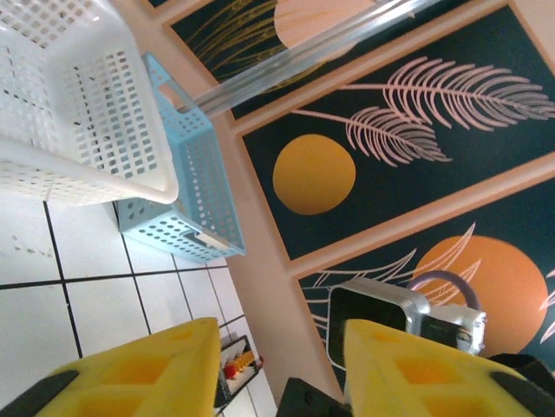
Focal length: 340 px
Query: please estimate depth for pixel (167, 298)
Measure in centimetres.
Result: 45.6 cm
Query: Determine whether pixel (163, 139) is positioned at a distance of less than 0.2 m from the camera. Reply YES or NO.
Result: NO
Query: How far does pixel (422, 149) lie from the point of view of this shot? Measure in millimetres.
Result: 693 mm
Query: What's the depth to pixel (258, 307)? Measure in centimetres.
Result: 73.4 cm
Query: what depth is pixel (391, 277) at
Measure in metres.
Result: 0.679 m
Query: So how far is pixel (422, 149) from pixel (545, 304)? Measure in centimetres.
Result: 35.4 cm
